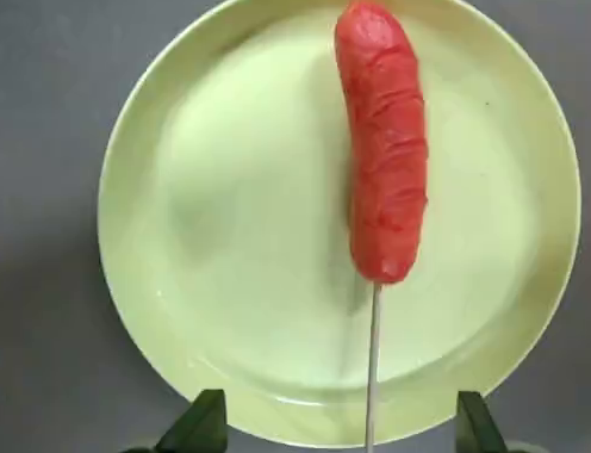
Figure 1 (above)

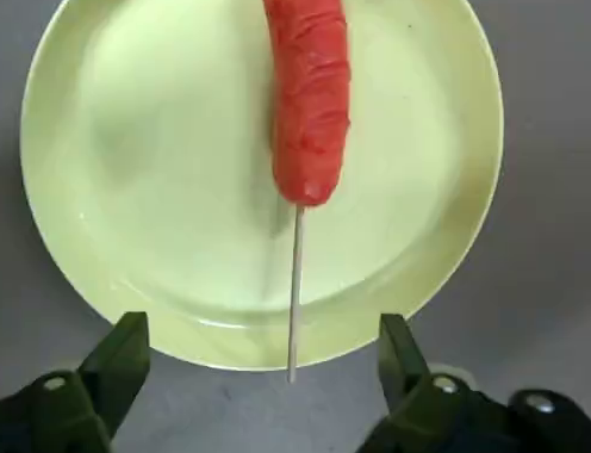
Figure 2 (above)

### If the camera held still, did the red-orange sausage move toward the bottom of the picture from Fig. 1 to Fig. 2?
no

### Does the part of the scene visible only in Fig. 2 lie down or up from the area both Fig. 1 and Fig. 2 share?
down

